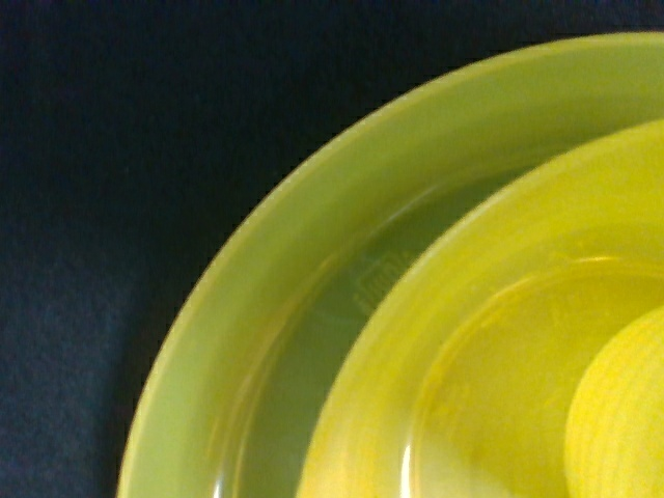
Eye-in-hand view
I need to know which is nearer the camera, the surface at x=46, y=128 or the surface at x=579, y=53.

surface at x=579, y=53

depth of the surface at x=396, y=189
Answer in cm.

12.3

Camera distance of the surface at x=545, y=253? Answer in cm.

11.8

depth from camera for the surface at x=593, y=460
Answer in cm.

12.3

Can you tell how far the surface at x=585, y=279 is from the camera? Answer in cm.

12.3

